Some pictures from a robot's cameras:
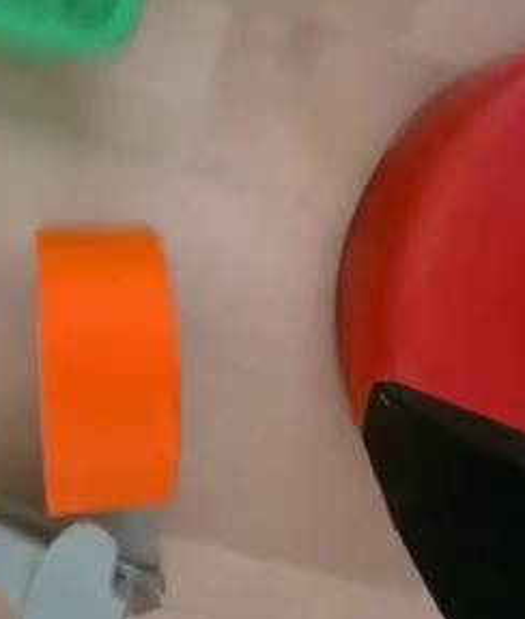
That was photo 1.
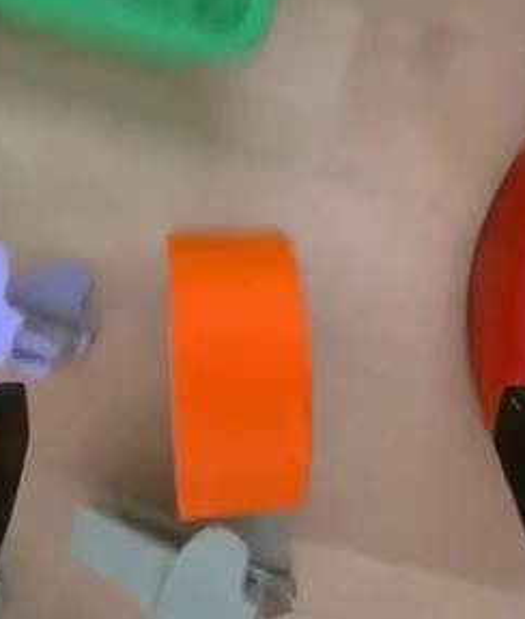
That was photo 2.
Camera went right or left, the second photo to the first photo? Right.
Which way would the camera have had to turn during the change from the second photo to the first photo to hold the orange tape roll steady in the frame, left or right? Left.
